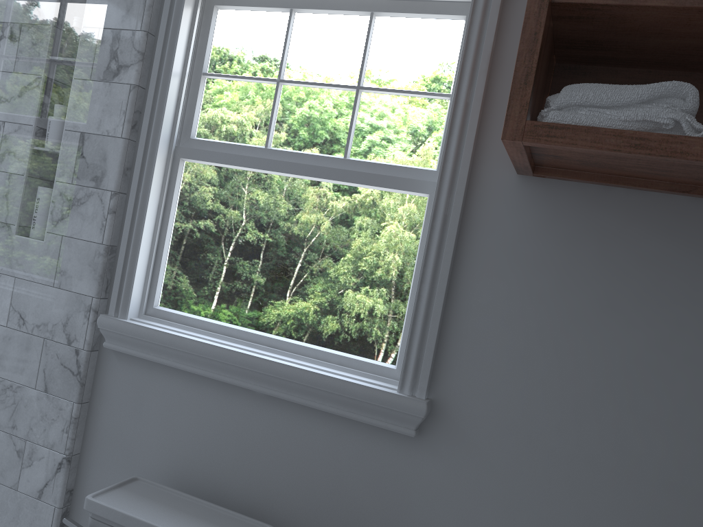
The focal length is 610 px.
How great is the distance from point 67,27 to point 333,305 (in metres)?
9.47

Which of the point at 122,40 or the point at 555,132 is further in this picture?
the point at 122,40

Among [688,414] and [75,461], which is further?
[75,461]

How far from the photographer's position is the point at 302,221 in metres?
14.1

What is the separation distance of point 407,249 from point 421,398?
494 inches

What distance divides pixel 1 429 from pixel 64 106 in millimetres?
2509

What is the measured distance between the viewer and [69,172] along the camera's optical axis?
467cm

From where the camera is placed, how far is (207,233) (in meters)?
13.9

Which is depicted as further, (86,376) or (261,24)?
(261,24)

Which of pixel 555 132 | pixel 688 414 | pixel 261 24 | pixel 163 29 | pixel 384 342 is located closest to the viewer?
pixel 555 132

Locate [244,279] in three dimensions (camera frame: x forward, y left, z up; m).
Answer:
(13.84, 2.43, -0.37)

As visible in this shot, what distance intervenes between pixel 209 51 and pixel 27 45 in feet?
12.2

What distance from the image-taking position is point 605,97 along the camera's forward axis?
3.58 feet

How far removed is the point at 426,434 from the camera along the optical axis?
1508 mm

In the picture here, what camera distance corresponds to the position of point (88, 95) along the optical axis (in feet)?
16.2

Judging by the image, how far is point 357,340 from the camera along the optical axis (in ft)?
45.0

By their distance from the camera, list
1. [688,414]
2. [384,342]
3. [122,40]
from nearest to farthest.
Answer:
[688,414] < [122,40] < [384,342]

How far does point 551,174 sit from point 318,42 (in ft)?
47.2

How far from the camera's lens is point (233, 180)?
46.4ft

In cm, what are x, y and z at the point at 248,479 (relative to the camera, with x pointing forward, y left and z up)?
(167, 28, -59)

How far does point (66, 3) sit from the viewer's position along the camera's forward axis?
16.5 feet

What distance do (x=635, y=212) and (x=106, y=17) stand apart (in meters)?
5.08

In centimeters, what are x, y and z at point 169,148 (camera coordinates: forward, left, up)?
(184, 55, 35)
